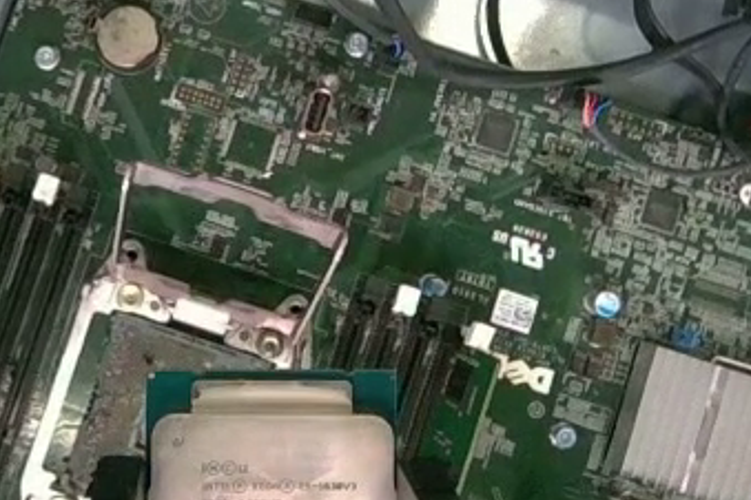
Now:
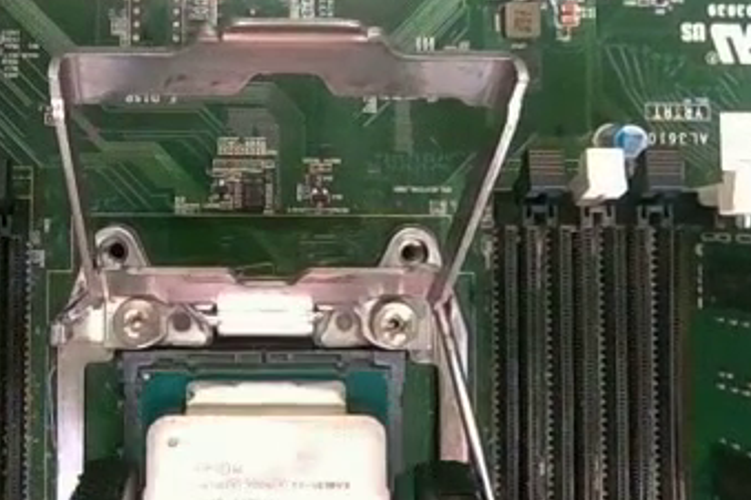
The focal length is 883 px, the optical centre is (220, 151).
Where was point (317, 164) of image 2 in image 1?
[259, 243]
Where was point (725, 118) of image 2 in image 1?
[502, 292]
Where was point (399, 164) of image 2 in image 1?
[306, 258]
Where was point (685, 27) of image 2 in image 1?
[496, 232]
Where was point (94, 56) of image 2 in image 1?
[149, 167]
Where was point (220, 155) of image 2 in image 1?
[206, 221]
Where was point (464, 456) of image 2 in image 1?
hidden
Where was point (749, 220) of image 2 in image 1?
[476, 351]
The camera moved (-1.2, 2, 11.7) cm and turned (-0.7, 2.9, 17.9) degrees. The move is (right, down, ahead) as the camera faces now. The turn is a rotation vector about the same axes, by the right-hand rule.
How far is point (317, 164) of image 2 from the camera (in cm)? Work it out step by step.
Same point in image 1: (259, 243)
Lens distortion: small
Corrected for the turn = (259, 243) rotated by (0.7, -2.9, -17.9) degrees = (240, 223)
Disparity in x = 240 - 317 = -77 px
Pixels from centre = 240 - 220 = 20 px
Depth = (focal length * move right - pixels from centre * move ahead) / disparity = (883 * (-1.2) - 20 * 11.7) / (-77) = (-1059.6 - 234) / (-77) = -1293.6 / (-77) = 16.8 cm
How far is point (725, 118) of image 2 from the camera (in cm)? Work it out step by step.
Same point in image 1: (502, 292)
Lens distortion: small
Corrected for the turn = (502, 292) rotated by (0.7, -2.9, -17.9) degrees = (481, 194)
Disparity in x = 481 - 725 = -244 px
Pixels from centre = 481 - 220 = 261 px
Depth = (focal length * move right - pixels from centre * move ahead) / disparity = (883 * (-1.2) - 261 * 11.7) / (-244) = (-1059.6 - 3053.7) / (-244) = -4113.3 / (-244) = 16.9 cm
